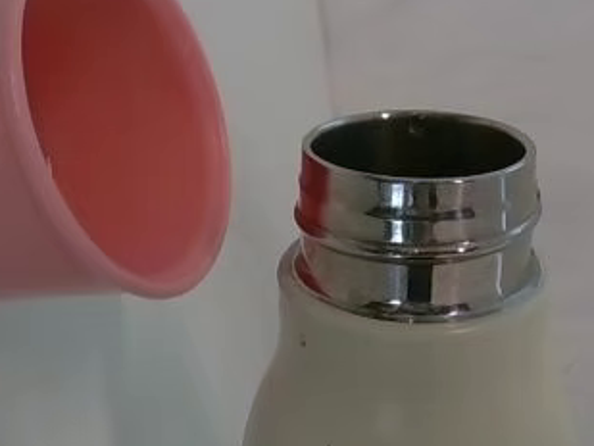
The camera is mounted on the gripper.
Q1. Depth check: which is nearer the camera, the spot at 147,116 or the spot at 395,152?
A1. the spot at 395,152

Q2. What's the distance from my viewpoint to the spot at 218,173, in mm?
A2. 173 millimetres

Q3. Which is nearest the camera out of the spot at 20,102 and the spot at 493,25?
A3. the spot at 20,102

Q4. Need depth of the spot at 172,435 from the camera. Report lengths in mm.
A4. 280 millimetres

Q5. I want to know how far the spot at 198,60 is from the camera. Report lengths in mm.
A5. 175 millimetres

